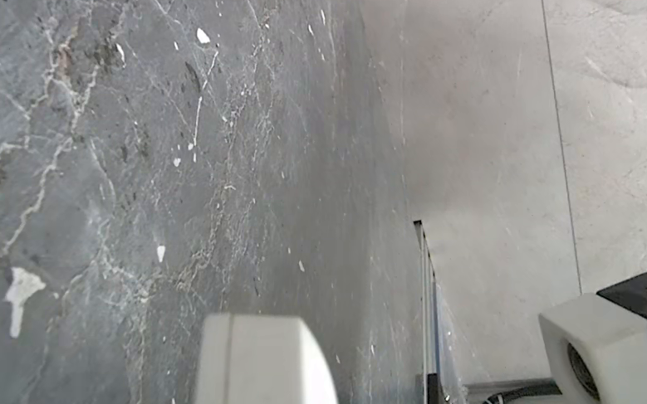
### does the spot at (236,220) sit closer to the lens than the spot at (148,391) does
no

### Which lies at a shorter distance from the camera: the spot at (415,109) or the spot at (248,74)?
the spot at (248,74)

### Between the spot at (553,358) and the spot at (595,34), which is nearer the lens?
the spot at (553,358)

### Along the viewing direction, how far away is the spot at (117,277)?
0.123 m

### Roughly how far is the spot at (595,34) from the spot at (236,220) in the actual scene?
0.547 m

